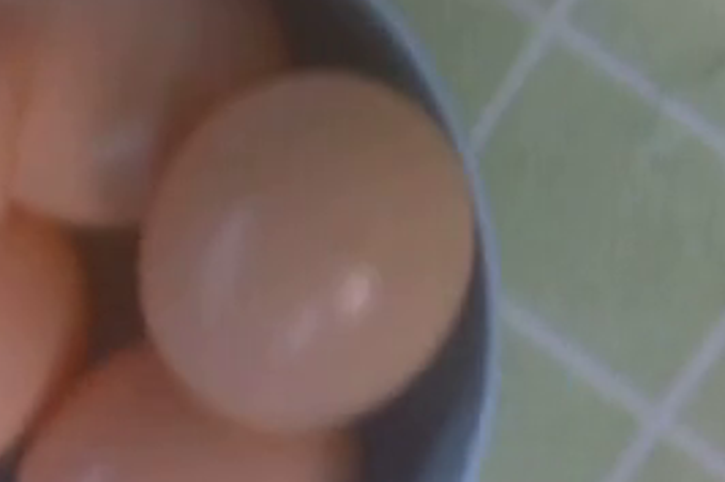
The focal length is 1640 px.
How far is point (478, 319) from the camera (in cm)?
23.1
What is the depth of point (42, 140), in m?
0.23
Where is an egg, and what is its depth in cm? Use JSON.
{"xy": [312, 241], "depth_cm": 20.5}
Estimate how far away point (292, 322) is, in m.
0.21
